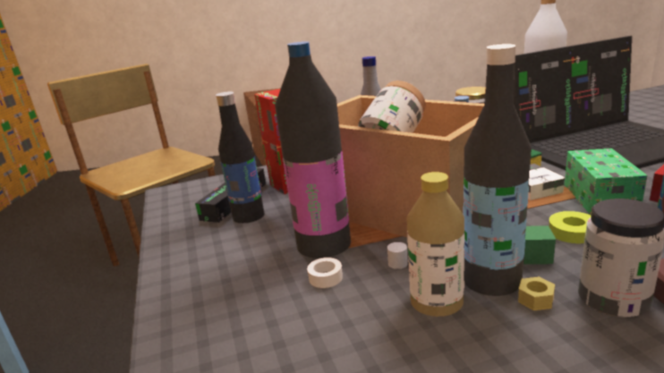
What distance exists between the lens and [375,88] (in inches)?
40.60

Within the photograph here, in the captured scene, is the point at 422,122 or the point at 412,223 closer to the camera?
the point at 412,223

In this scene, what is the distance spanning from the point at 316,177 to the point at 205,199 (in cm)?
31.2

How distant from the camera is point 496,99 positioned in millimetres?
531

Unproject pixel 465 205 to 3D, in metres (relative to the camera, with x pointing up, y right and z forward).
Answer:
(-0.023, 0.165, 0.589)

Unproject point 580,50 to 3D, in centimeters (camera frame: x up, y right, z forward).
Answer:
(30.1, 55.0, 106.4)

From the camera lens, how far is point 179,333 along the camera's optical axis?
1.976 ft

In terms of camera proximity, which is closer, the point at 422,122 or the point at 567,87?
the point at 422,122

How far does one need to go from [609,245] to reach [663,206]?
0.09m

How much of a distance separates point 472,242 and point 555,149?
54.5cm

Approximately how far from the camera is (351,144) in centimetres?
76.7

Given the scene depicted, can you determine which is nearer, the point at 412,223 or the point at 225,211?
the point at 412,223

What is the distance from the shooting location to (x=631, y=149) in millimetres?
979

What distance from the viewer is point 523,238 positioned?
1.915 feet

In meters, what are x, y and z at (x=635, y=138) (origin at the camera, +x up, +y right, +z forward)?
(0.105, 0.660, 1.035)

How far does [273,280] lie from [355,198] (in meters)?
0.20

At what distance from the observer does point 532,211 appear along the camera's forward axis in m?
0.80

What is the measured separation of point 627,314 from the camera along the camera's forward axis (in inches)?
20.96

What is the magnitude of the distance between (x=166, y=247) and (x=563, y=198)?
2.273 feet

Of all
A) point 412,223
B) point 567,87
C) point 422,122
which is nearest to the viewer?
point 412,223

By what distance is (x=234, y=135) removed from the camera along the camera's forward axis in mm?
824

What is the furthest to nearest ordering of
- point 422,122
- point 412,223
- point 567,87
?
1. point 567,87
2. point 422,122
3. point 412,223

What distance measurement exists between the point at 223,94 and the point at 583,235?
1.991 ft
